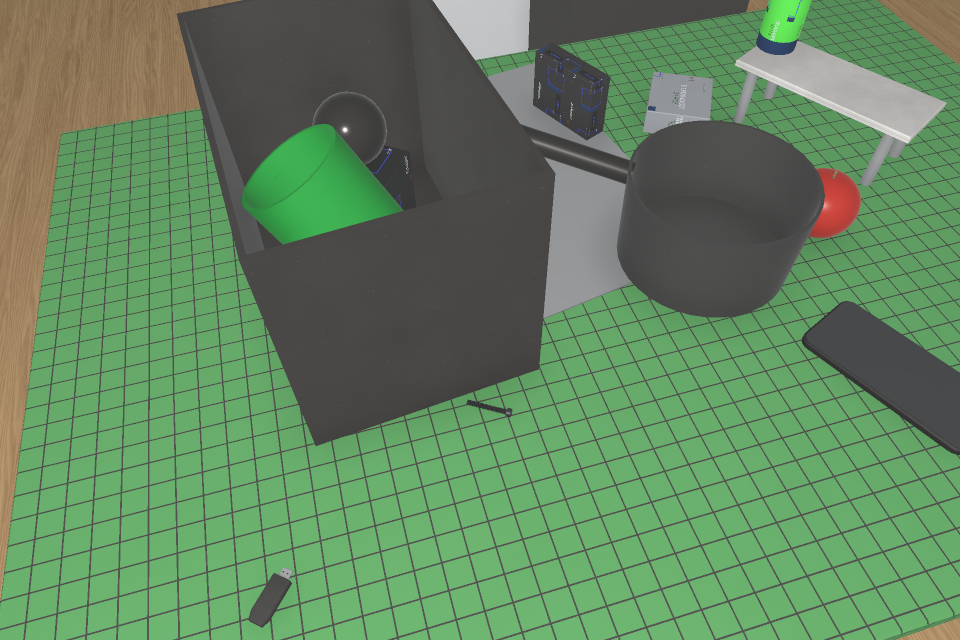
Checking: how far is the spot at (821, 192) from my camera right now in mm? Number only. 619
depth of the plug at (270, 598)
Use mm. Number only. 501
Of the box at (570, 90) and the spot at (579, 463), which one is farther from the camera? box at (570, 90)
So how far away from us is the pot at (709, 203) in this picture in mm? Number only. 745
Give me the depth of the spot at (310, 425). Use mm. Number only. 557
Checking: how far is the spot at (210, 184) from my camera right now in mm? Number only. 787
